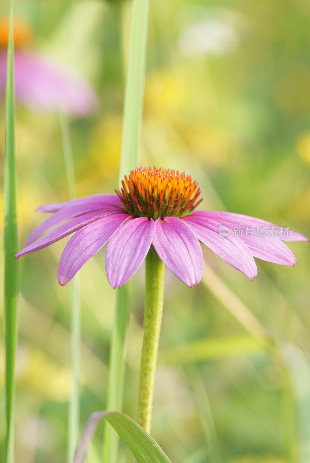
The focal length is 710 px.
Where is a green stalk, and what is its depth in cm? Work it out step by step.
Pixel: (151, 335)
Edges: (144, 427), (156, 254)
Span in pixels = √((156 - 144)² + (427 - 254)²) = 173 px
True span ≈ 5.8 cm
Depth = focal length · true span / span in pixels = 710 · 5.8 / 173 = 23.8 cm
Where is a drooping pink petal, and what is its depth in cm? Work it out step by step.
Pixel: (61, 232)
Edges: (15, 256), (125, 214)
Span in pixels = √((125 - 15)² + (256 - 214)²) = 118 px
True span ≈ 4.0 cm
Depth = focal length · true span / span in pixels = 710 · 4.0 / 118 = 24.1 cm
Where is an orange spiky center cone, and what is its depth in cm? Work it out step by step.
Pixel: (158, 193)
Edges: (115, 190), (199, 195)
Span in pixels = √((199 - 115)² + (195 - 190)²) = 84 px
True span ≈ 3.1 cm
Depth = focal length · true span / span in pixels = 710 · 3.1 / 84 = 26.2 cm
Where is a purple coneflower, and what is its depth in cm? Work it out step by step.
Pixel: (157, 230)
Edges: (41, 225), (305, 236)
Span in pixels = √((305 - 41)² + (236 - 225)²) = 264 px
True span ≈ 9.0 cm
Depth = focal length · true span / span in pixels = 710 · 9.0 / 264 = 24.2 cm
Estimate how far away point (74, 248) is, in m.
0.231
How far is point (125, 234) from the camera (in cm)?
23.3
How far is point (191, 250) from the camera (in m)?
0.228
